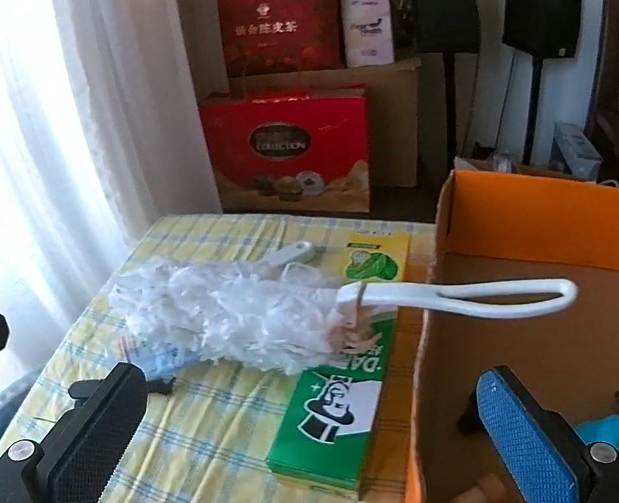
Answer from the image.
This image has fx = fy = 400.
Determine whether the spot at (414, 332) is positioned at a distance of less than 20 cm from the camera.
no
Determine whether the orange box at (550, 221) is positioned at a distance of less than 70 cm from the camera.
yes
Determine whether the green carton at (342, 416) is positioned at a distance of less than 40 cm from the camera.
yes
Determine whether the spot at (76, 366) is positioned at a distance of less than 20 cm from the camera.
no
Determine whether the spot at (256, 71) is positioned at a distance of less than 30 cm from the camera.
no
